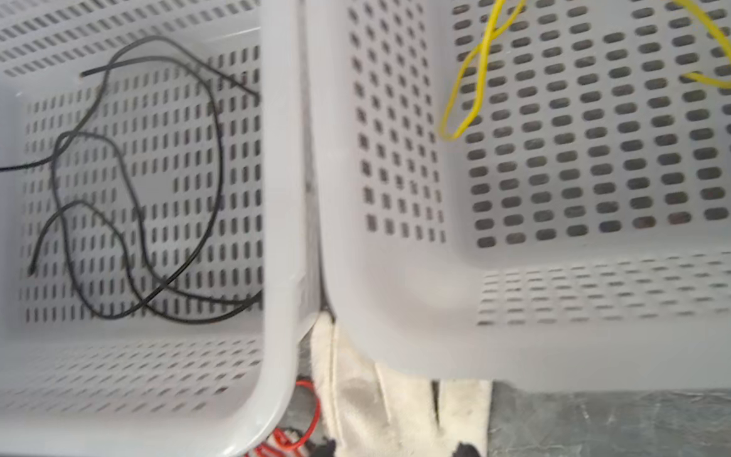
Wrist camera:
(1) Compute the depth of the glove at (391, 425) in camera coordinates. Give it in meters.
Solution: 0.236 meters.
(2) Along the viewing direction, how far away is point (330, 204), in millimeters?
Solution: 156 millimeters.
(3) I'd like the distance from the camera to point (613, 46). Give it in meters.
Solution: 0.218 meters.
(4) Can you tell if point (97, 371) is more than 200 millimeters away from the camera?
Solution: Yes.
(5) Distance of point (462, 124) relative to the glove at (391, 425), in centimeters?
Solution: 16.5 centimeters.
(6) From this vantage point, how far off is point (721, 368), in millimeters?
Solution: 110 millimeters.
